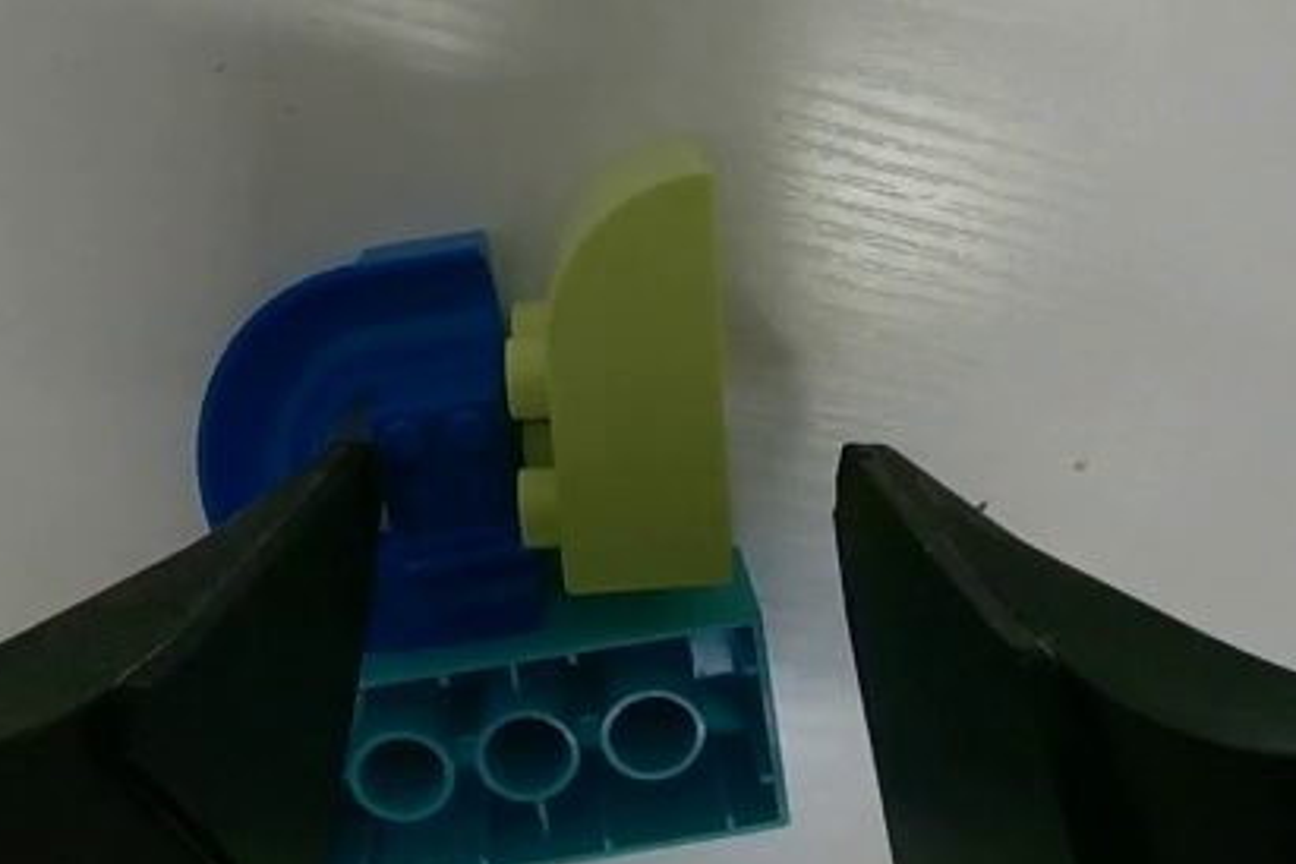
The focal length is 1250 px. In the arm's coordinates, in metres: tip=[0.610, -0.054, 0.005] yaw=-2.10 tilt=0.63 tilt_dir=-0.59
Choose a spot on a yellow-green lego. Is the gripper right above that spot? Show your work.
Yellow-green lego: at (616, 361)
Spot straight below the gripper: (605, 470)
Error right in the picture ≈ 0.002 m
Error up in the picture ≈ 0.017 m
Picture right, in the arm's axes = (cos(yaw), sin(yaw)) = (cos(-2.10), sin(-2.10)) = (-0.505, -0.863)
Picture up, in the arm's axes = (-sin(yaw), cos(yaw)) = (0.863, -0.505)
Move = error right · picture right + error up · picture up = 0.002 · (-0.505, -0.863) + 0.017 · (0.863, -0.505) = (0.014, -0.010) m
Target = tip + move = (0.610, -0.054) + (0.014, -0.010) = (0.624, -0.064) m
Length of the move = √(0.014² + (-0.010)²) = 0.017 m
Lined up (within 0.02 m)? 0.017 < 0.02, so yes
